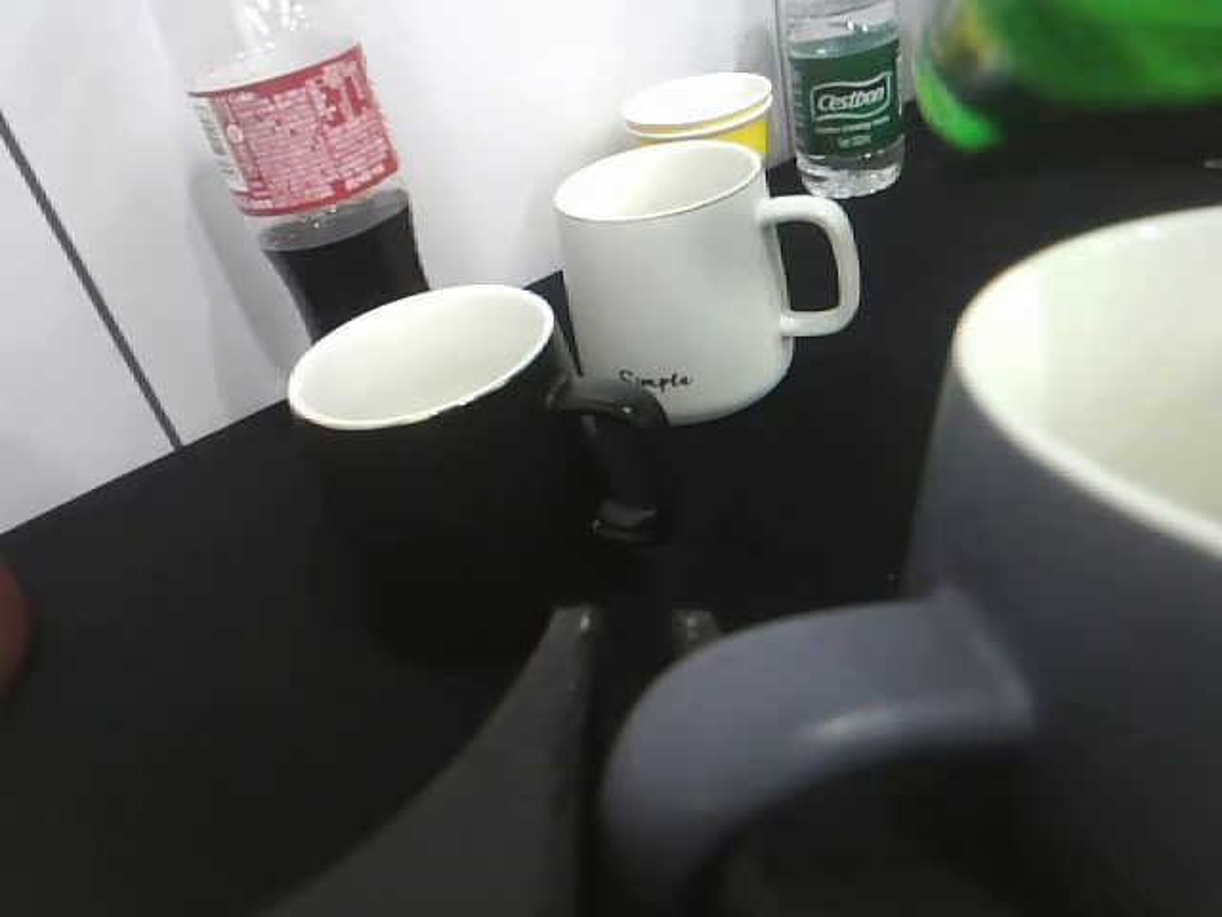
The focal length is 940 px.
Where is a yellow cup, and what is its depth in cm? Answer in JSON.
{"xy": [697, 106], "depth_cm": 45.0}
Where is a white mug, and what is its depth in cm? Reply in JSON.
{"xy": [678, 287], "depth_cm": 33.9}
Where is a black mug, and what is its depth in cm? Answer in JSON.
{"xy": [442, 461], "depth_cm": 25.3}
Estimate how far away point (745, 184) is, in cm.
33.6
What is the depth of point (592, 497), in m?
0.287
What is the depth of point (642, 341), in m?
0.350
